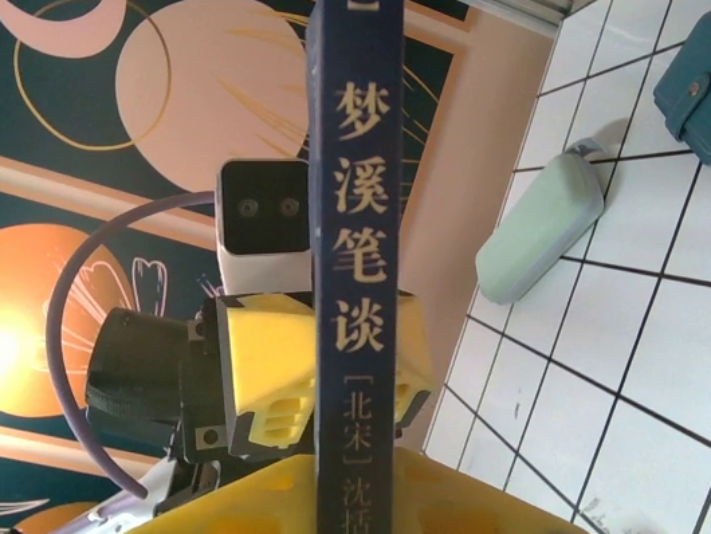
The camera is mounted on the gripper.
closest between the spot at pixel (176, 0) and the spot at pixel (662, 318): spot at pixel (662, 318)
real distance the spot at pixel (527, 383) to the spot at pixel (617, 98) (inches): 12
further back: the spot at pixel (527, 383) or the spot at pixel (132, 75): spot at pixel (132, 75)
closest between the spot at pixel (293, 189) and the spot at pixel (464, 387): spot at pixel (293, 189)
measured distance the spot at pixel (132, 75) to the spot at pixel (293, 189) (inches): 21
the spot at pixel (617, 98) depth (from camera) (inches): 21
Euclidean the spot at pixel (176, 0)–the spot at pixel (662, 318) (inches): 25
